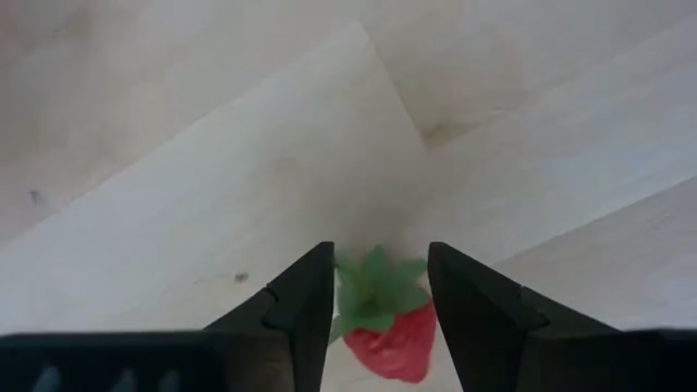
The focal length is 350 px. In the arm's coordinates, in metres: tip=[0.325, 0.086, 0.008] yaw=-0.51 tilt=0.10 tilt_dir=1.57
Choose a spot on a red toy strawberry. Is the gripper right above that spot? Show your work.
Red toy strawberry: at (389, 333)
Spot straight below the gripper: (382, 241)
Error right in the image ≈ 0.003 m
Error up in the image ≈ -0.029 m
Image right, in the arm's axes = (cos(yaw), sin(yaw)) = (cos(-0.51), sin(-0.51)) = (0.873, -0.488)
Image up, in the arm's axes = (-sin(yaw), cos(yaw)) = (0.488, 0.873)
Move = error right · image right + error up · image up = 0.003 · (0.873, -0.488) + (-0.029) · (0.488, 0.873) = (-0.012, -0.027) m
Target = tip + move = (0.325, 0.086) + (-0.012, -0.027) = (0.313, 0.059) m
Distance to move = √((-0.012)² + (-0.027)²) = 0.030 m
Lined up (within 0.02 m)? 0.030 ≥ 0.02, so no
